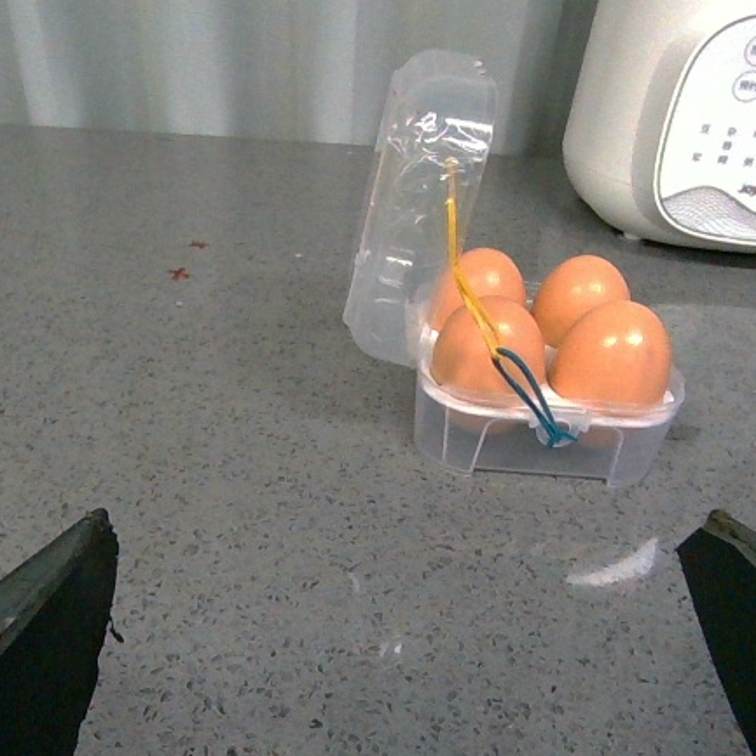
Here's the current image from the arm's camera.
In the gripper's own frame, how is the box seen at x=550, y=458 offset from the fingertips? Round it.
7 centimeters to the right, 8 centimeters down, 14 centimeters forward

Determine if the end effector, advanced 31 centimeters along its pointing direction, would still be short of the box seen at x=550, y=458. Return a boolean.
False

